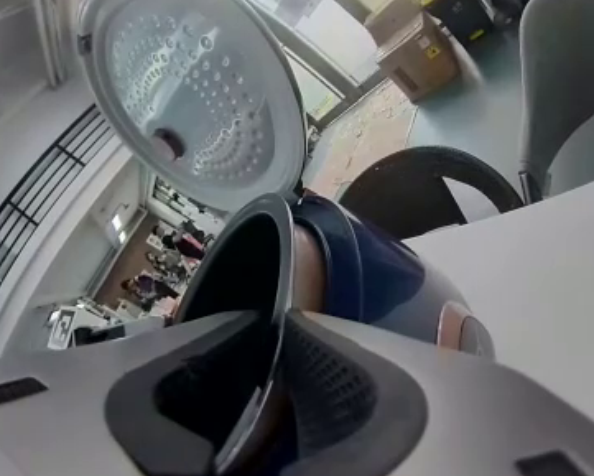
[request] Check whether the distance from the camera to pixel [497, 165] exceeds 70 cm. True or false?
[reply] true
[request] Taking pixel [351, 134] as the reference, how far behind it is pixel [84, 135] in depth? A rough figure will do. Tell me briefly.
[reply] Roughly 106 cm.
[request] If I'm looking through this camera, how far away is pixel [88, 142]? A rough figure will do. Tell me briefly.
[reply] Roughly 380 cm from the viewpoint.
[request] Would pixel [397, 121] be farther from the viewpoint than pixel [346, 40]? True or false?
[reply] false
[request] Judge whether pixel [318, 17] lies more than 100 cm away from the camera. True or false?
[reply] true
